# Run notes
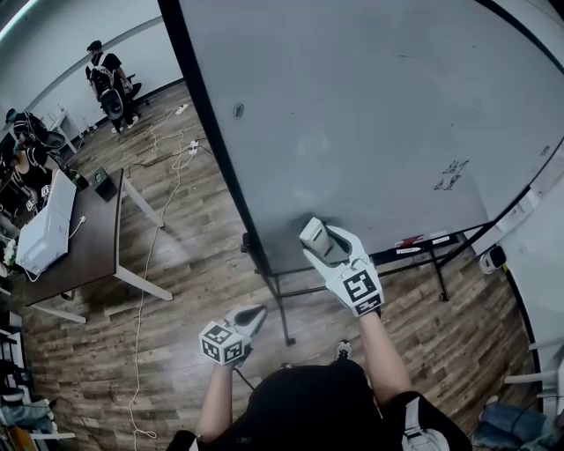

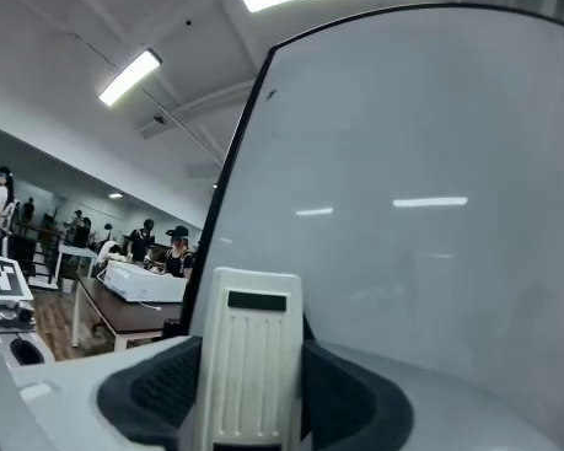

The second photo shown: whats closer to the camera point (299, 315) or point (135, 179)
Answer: point (299, 315)
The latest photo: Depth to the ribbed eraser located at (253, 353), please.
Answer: about 0.08 m
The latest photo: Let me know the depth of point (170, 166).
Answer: about 4.16 m
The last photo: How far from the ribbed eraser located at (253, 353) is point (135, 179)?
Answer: about 4.82 m
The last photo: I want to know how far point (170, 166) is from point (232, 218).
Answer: about 5.03 m
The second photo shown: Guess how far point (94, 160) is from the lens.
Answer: about 2.55 m
